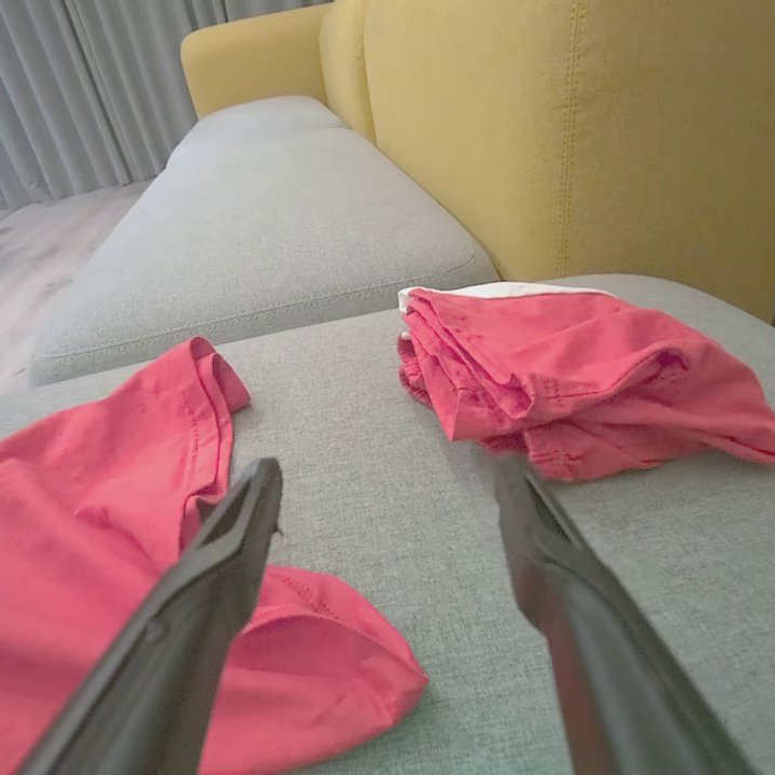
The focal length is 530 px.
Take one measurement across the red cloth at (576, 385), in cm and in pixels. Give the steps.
True span ≈ 17.1 cm
Opposite edges: (403, 383), (760, 388)
Apparent span = √((760 - 403)² + (388 - 383)²) = 357 px
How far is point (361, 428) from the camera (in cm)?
29.1
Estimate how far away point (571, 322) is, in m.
0.306
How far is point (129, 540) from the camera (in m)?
0.238
